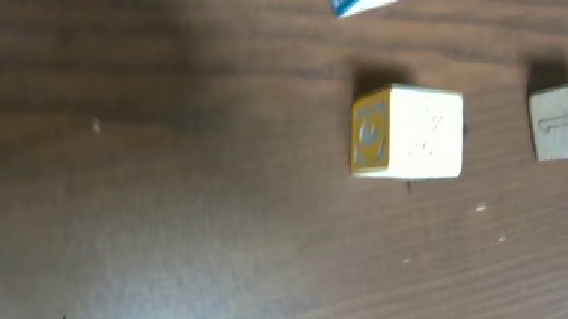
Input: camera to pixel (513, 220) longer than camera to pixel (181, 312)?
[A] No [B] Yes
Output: B
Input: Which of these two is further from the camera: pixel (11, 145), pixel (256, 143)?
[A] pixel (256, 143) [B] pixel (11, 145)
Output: A
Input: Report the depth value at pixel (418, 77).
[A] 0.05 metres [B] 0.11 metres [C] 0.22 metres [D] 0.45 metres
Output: C
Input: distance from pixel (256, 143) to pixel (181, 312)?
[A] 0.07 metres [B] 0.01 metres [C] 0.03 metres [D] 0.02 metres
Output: A
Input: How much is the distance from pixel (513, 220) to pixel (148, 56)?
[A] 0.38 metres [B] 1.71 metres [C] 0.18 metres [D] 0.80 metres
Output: C
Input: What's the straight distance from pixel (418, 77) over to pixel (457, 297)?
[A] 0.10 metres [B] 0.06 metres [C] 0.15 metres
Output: A
